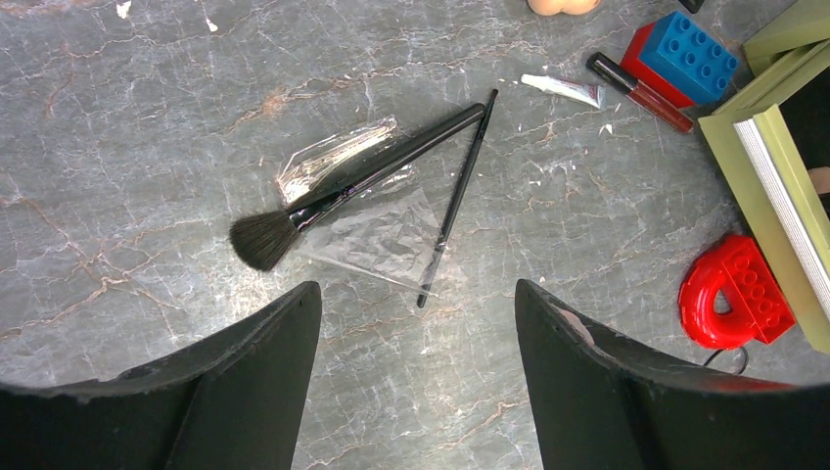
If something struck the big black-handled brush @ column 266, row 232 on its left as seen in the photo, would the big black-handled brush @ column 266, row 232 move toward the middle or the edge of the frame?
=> The middle
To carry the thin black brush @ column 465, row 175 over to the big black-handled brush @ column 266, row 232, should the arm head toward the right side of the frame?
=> No
